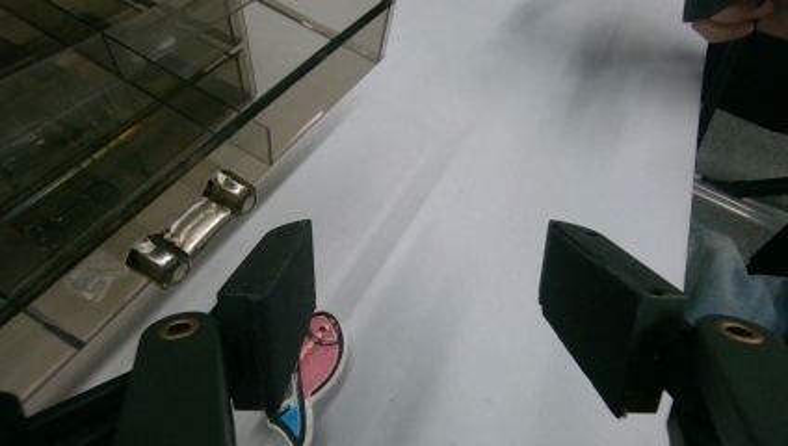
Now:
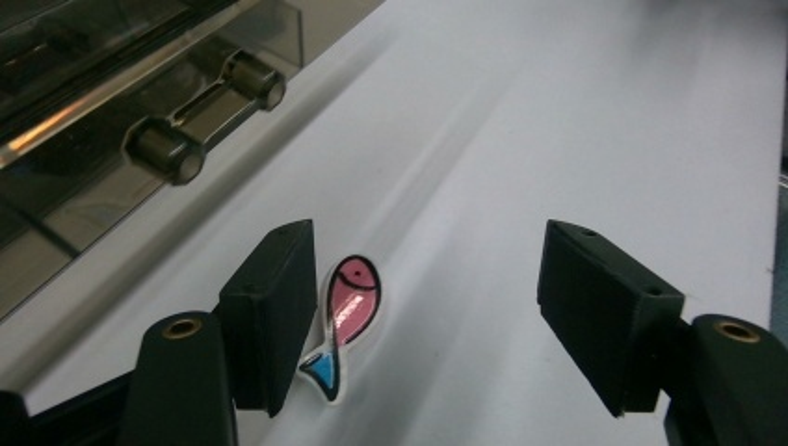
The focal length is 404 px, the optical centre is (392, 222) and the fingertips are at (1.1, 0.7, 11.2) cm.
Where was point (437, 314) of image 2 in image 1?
[392, 364]
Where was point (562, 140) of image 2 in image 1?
[506, 194]
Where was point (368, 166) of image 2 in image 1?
[332, 227]
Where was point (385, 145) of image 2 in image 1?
[347, 207]
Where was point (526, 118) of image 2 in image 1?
[475, 176]
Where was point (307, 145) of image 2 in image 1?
[276, 208]
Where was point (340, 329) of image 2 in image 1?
[306, 382]
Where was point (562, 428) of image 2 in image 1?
out of view
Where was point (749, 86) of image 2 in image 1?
[669, 133]
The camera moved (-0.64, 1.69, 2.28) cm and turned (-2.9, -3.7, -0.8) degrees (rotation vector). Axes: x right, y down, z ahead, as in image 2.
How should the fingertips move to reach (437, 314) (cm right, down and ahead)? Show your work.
In image 1: (392, 364)
Lens distortion: small
Corrected for the turn = (392, 364) rotated by (2.9, 3.7, 0.8) degrees = (416, 342)
Parallax in y = 342 - 314 = 28 px
Pixels from centre = 342 - 222 = 120 px
Depth = (focal length * move down - pixels from centre * move ahead) / parallax = (404 * 1.69 - 120 * 2.28) / 28 = (682.76 - 273.6) / 28 = 409.16 / 28 = 14.6 cm
Right of the camera = (x - centre x) * depth / focal length = (437 - 392) * 14.6 / 404 = 1.6 cm
Down from the camera = (y - centre y) * depth / focal length = (314 - 222) * 14.6 / 404 = 3.3 cm
From the fingertips = (right, down, depth) - fingertips = (1.6, 3.3, 14.6) - (1.1, 0.7, 11.2) = (0.5, 2.6, 3.4) cm
Would closing now pinch that exact spot? no
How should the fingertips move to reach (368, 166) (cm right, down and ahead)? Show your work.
In image 1: (332, 227)
Lens distortion: small
Corrected for the turn = (332, 227) rotated by (2.9, 3.7, 0.8) degrees = (358, 206)
Parallax in y = 206 - 166 = 40 px
Pixels from centre = 206 - 222 = -16 px
Depth = (focal length * move down - pixels from centre * move ahead) / parallax = (404 * 1.69 - (-16) * 2.28) / 40 = (682.76 - (-36.48)) / 40 = 719.24 / 40 = 18.0 cm
Right of the camera = (x - centre x) * depth / focal length = (368 - 392) * 18.0 / 404 = -1.1 cm
Down from the camera = (y - centre y) * depth / focal length = (166 - 222) * 18.0 / 404 = -2.5 cm
From the fingertips = (right, down, depth) - fingertips = (-1.1, -2.5, 18.0) - (1.1, 0.7, 11.2) = (-2.2, -3.2, 6.8) cm
Would closing now pinch that exact spot? no
